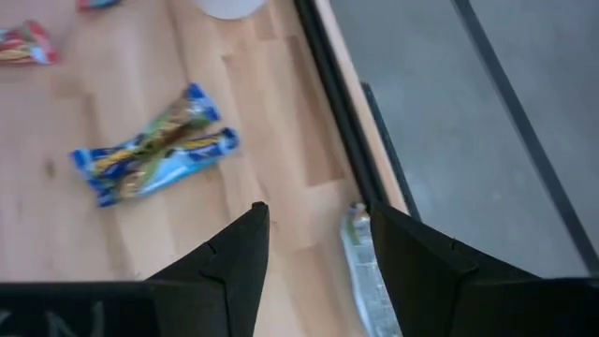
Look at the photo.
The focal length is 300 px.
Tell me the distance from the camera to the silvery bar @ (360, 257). Around 27.6 centimeters.
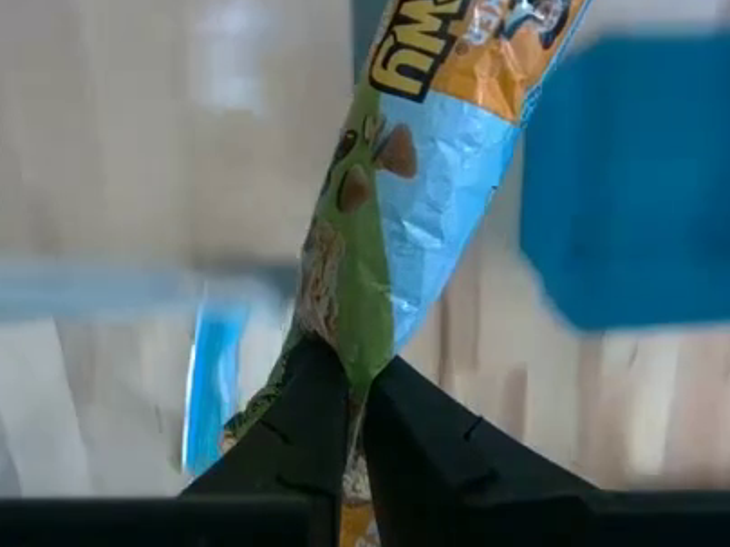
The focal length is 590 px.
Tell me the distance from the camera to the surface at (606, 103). Around 30.6 centimeters.
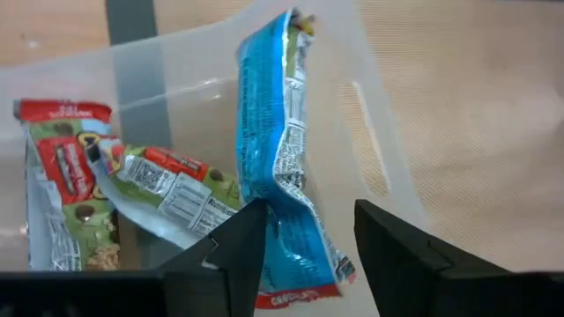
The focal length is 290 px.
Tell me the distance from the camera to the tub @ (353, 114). Around 20.7 centimeters.
